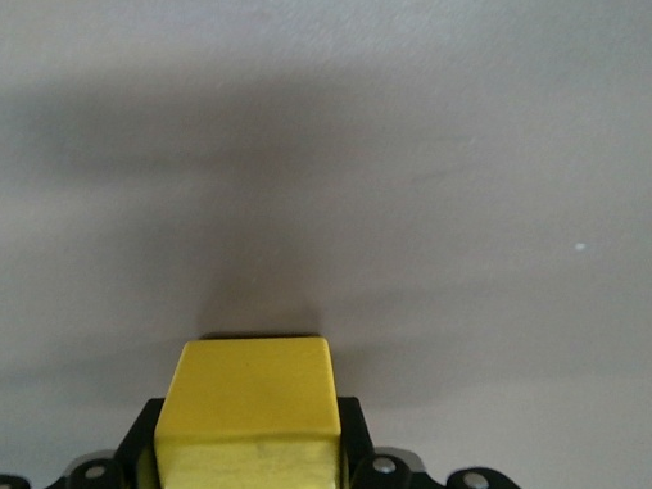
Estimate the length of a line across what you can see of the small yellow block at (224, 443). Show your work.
Physical size ≈ 4.5 cm
Edges: (154, 446), (339, 440)
Apparent size = √((339 − 154)² + (446 − 440)²) = 185 px
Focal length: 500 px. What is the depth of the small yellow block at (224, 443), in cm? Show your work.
Depth = focal length × physical size ÷ apparent size = 500 × 4.5 ÷ 185 = 12.2 cm
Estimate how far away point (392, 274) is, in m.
0.16
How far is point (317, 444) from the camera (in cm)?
11.9
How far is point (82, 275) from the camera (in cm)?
16.1
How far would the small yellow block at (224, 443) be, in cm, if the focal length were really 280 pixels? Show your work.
Depth = focal length × physical size ÷ apparent size = 280 × 4.5 ÷ 185 = 6.8 cm
